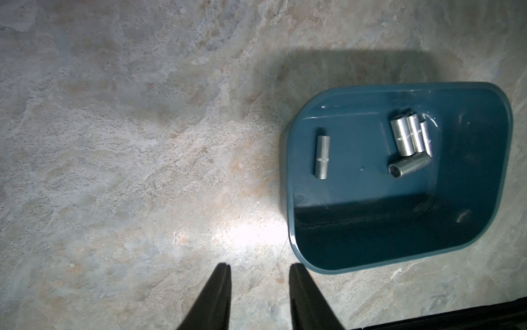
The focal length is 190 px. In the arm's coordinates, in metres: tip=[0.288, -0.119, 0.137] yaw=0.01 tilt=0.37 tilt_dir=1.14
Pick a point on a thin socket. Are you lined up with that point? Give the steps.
Thin socket: at (322, 140)
Spot straight below the gripper: (243, 197)
Gap right in the image ≈ 0.093 m
Gap up in the image ≈ 0.063 m
Image right, in the arm's axes = (cos(yaw), sin(yaw)) = (cos(0.01), sin(0.01)) = (1.000, 0.010)
Image up, in the arm's axes = (-sin(yaw), cos(yaw)) = (-0.010, 1.000)
Move = gap right × image right + gap up × image up = 0.093 × (1.000, 0.010) + 0.063 × (-0.010, 1.000) = (0.092, 0.064) m
New position = tip + move = (0.288, -0.119) + (0.092, 0.064) = (0.380, -0.055) m
Distance to move = √(0.092² + 0.064²) = 0.112 m
Lined up (within 0.02 m)? 0.112 ≥ 0.02, so no
